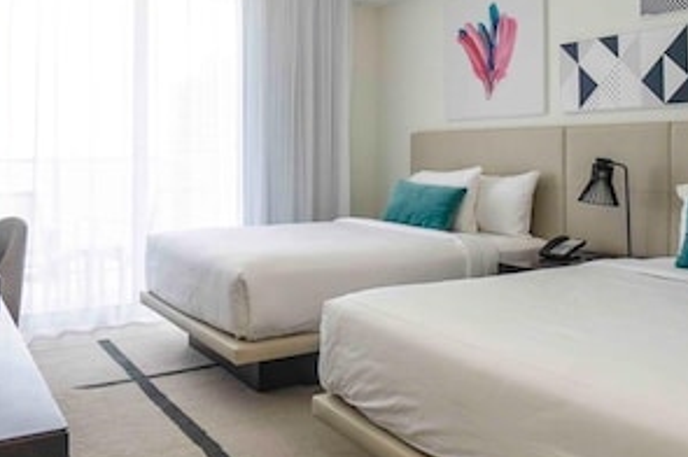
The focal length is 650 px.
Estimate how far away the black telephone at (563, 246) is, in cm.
340.0
